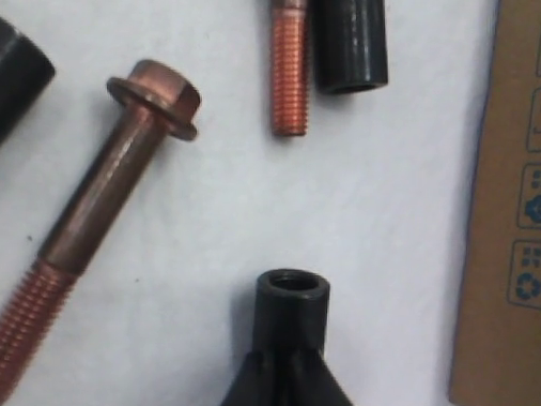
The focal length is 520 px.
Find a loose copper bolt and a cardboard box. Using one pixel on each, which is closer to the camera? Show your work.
Loose copper bolt: at (89, 225), depth ≈ 10.5 cm
Cardboard box: at (537, 214), depth ≈ 14.6 cm
Compare the depths: 10.5 < 14.6
Closer: loose copper bolt
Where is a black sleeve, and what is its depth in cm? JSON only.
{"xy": [292, 302], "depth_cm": 11.5}
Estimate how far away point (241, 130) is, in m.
0.130
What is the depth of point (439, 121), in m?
0.159
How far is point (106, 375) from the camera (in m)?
0.119
